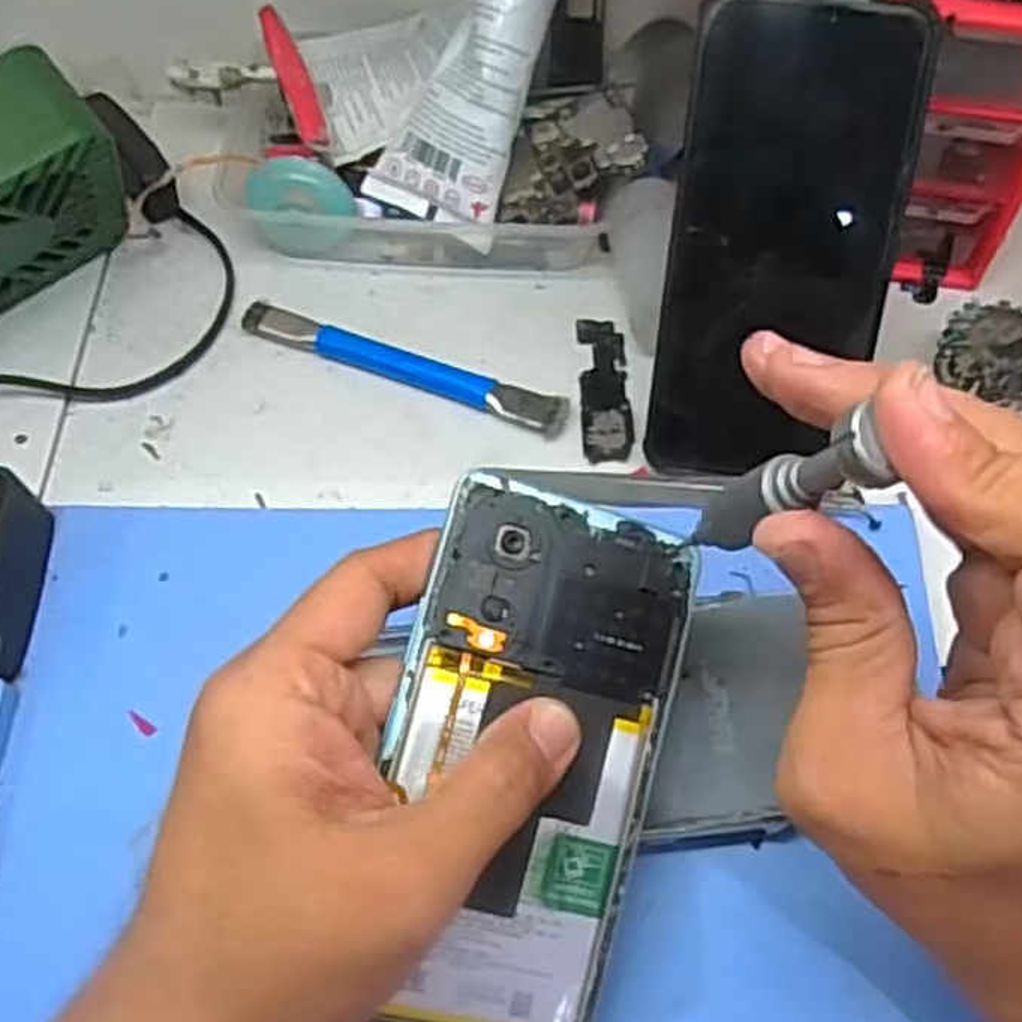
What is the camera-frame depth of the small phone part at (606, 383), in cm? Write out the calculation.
Opposite edges: (600, 320), (610, 463)
True span across the view ≈ 5.8 cm
Apparent span = √((610 - 600)² + (463 - 320)²) = 143 px
Focal length ≈ 1030 px
Distance = focal length × true span / apparent span = 1030 × 5.8 / 143 = 41.8 cm
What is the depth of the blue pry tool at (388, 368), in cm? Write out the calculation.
Opposite edges: (243, 315), (565, 421)
True span across the view ≈ 13.6 cm
Apparent span = √((565 - 243)² + (421 - 315)²) = 339 px
Distance = focal length × true span / apparent span = 1030 × 13.6 / 339 = 41.3 cm
